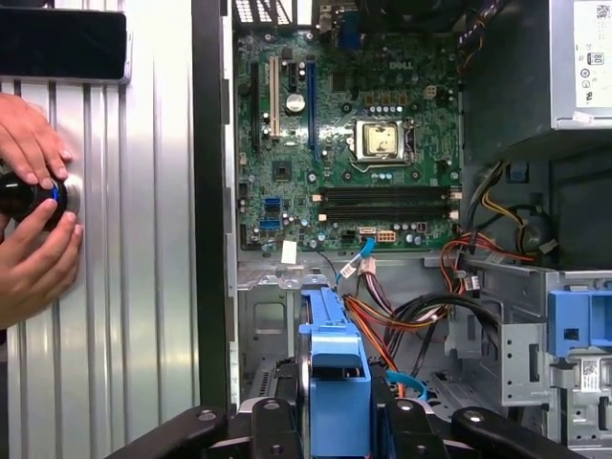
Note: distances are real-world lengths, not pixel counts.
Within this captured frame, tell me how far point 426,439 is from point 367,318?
11.27 inches

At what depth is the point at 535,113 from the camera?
297mm

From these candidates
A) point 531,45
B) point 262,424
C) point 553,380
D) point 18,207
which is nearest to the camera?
point 262,424

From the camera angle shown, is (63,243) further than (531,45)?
Yes

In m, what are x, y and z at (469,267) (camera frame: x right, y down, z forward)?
(0.170, 0.034, 0.390)

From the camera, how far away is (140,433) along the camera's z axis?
0.43m

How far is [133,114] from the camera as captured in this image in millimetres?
434

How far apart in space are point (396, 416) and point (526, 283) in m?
0.24

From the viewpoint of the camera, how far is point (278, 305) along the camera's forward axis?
43.6 cm

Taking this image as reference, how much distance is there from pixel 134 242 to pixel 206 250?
21.7 cm

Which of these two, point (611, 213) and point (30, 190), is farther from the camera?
point (30, 190)

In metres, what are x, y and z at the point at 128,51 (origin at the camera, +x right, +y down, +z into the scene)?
(-0.201, -0.207, 0.424)

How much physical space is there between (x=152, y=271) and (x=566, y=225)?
1.516 ft

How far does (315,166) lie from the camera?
0.42 metres

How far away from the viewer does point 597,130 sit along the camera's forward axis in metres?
0.28

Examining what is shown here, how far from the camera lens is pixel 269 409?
4.27 inches

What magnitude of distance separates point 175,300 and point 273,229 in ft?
0.47

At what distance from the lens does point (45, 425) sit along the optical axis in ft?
1.41

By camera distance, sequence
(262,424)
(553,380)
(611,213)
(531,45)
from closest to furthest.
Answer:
(262,424) → (553,380) → (531,45) → (611,213)

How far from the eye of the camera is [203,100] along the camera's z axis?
0.850ft

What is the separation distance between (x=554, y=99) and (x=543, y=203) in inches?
7.46

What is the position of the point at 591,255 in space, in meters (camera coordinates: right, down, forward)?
(0.283, 0.022, 0.371)

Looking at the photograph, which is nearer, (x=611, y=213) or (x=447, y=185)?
(x=611, y=213)
